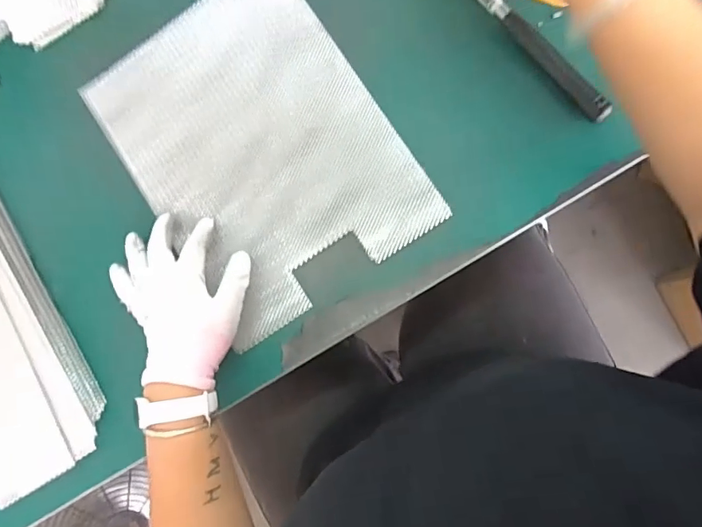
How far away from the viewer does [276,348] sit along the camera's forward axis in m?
0.485

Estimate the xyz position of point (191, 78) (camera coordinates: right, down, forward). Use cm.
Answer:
(-16.6, -19.2, 52.2)

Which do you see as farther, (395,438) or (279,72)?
(279,72)

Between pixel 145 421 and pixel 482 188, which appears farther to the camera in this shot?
pixel 482 188

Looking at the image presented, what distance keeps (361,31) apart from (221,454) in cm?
46.3

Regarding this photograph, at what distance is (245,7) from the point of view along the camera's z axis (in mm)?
516

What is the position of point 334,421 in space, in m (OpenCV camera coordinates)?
(-0.021, 0.202, 0.620)

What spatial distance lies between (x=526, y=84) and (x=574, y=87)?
1.97 inches

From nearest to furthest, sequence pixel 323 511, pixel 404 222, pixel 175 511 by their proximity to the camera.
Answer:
pixel 323 511, pixel 175 511, pixel 404 222

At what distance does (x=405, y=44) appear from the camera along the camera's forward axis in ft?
1.804

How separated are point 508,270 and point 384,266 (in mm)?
232

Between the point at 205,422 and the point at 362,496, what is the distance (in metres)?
0.178

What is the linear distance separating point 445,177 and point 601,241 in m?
0.757

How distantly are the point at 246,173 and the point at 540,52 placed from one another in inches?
12.22

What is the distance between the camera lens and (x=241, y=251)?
464 mm

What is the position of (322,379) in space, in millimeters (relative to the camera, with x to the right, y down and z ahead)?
(-36, 150, 624)

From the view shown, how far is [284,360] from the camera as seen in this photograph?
1.584ft

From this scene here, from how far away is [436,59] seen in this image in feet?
1.779

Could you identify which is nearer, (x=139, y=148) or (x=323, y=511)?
(x=323, y=511)

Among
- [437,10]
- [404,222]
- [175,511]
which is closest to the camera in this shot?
[175,511]

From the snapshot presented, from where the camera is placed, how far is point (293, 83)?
508 mm

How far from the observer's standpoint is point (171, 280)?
0.463 metres

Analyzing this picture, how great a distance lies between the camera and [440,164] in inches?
22.31
